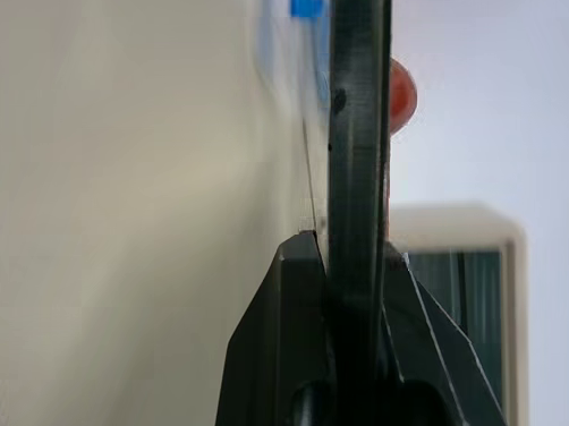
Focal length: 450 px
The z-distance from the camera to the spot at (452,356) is 2.4 inches.
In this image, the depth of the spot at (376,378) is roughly 2.4 inches.
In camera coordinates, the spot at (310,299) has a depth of 2.7 inches.
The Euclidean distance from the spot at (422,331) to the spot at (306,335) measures 0.7 inches.
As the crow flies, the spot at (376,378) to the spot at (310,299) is 0.6 inches.
